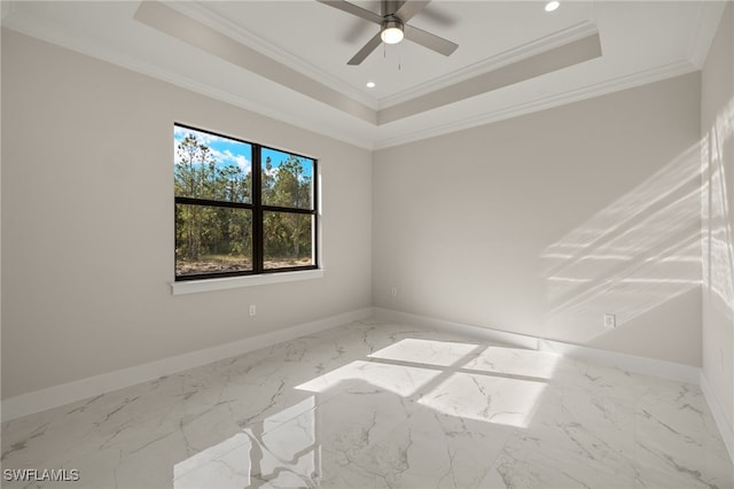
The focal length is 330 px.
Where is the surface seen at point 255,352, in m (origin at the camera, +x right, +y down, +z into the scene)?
(-1.15, 1.12, 3.36)

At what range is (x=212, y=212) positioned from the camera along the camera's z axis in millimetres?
3215

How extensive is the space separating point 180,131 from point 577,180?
12.4ft

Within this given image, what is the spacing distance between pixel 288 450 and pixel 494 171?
10.9 feet

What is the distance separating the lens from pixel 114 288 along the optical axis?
8.36 ft

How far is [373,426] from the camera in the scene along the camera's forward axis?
6.80ft

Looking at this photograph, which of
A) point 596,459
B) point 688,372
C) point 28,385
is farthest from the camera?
point 688,372

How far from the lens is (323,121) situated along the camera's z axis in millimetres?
3930

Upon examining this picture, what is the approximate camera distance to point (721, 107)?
81.2 inches

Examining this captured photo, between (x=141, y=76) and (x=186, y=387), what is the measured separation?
2541 mm

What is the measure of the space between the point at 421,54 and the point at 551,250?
2300 mm

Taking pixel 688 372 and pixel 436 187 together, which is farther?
pixel 436 187

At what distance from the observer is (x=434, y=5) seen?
2.38 metres

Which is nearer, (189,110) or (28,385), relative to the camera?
(28,385)

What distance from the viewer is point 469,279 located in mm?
3934

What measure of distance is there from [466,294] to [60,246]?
3.81 metres

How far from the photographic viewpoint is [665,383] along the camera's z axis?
8.66 ft

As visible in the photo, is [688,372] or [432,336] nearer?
[688,372]

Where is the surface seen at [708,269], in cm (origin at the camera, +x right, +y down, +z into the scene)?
(255, 18, 244)

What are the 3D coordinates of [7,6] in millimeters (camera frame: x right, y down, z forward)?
(-2208, -1461, 2002)

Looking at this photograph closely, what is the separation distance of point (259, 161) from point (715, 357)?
13.6 feet

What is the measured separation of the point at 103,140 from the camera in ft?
8.19

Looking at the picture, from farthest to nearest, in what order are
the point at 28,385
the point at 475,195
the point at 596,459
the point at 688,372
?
1. the point at 475,195
2. the point at 688,372
3. the point at 28,385
4. the point at 596,459
